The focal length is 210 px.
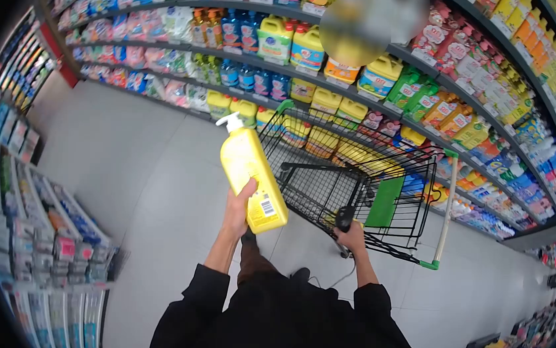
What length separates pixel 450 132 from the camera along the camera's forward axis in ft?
2.47

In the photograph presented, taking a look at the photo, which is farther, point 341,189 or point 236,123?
point 341,189

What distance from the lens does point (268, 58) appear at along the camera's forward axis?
0.87 m

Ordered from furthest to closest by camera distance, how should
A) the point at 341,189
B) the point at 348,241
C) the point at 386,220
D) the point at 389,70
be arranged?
the point at 341,189 > the point at 386,220 > the point at 389,70 > the point at 348,241

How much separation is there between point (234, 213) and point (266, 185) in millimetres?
85

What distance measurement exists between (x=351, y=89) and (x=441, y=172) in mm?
889

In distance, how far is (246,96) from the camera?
123.1 centimetres

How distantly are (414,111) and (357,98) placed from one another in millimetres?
299

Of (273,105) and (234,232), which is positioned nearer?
(234,232)

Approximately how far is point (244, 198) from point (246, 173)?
4.8 centimetres

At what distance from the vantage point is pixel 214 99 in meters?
1.44

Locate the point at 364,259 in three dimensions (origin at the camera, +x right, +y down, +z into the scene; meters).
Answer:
(0.240, 0.244, 0.506)

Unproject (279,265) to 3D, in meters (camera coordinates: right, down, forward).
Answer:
(0.006, 0.654, 1.359)

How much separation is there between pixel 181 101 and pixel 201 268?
5.220ft

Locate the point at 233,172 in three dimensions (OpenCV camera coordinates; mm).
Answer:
(-90, -3, 404)

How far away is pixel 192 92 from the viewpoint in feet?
4.90

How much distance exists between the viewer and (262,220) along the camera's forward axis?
1.362ft

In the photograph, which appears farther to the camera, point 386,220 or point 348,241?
point 386,220

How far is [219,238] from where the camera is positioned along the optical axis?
0.40m

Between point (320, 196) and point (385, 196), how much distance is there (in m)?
0.36

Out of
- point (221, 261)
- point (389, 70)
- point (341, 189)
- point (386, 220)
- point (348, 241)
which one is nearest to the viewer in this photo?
point (221, 261)

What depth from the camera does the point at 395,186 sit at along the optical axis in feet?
2.81

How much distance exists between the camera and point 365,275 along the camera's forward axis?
1.580 feet
